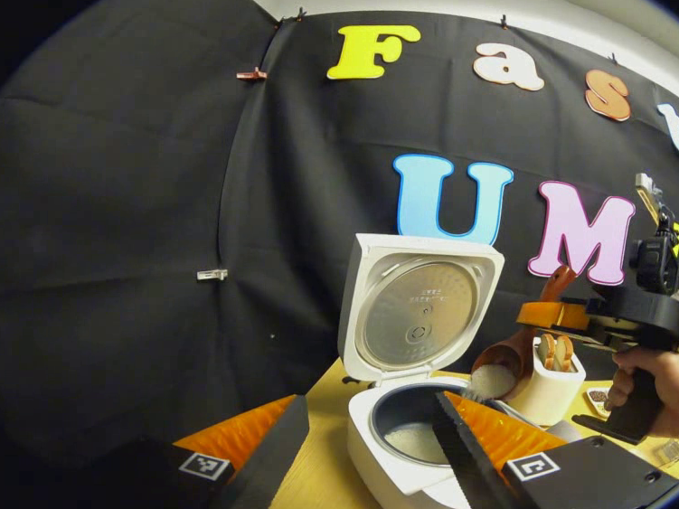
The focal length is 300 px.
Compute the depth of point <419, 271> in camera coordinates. 35.7 cm
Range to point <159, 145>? 58.4 cm
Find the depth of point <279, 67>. 79.6 cm
